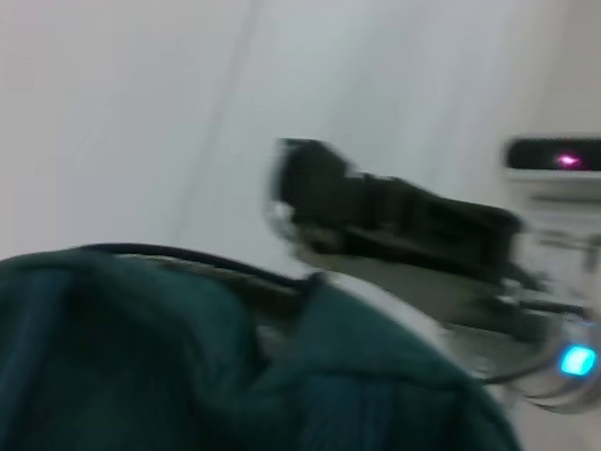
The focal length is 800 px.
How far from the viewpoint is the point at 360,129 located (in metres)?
1.04

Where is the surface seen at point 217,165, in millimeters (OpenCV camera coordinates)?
(-81, -59, 783)

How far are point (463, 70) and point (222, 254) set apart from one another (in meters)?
0.67

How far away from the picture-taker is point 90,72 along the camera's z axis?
0.60 m

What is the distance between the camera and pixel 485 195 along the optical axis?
1.65 meters

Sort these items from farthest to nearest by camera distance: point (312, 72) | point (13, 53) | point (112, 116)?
1. point (312, 72)
2. point (112, 116)
3. point (13, 53)

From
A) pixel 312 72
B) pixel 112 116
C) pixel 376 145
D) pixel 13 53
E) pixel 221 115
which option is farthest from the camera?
pixel 376 145

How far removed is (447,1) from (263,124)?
0.48m

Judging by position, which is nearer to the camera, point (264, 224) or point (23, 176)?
point (23, 176)

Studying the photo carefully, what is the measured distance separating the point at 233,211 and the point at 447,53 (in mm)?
563

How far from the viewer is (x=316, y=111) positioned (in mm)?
926

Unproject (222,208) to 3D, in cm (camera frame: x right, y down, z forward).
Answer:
(-7.9, -1.7, 81.0)

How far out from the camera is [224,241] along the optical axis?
0.83m

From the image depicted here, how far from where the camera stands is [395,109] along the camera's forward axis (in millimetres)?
1124

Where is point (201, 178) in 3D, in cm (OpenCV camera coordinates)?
(-9.4, -4.5, 76.4)

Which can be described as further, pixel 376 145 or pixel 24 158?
pixel 376 145

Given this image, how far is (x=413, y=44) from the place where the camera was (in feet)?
3.67

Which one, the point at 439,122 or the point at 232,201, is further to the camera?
the point at 439,122

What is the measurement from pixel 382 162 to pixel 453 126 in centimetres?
27.8

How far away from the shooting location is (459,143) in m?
1.41

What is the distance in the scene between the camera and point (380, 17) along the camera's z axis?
100.6cm

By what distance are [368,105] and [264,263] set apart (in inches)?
10.73

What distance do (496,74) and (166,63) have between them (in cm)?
94.6
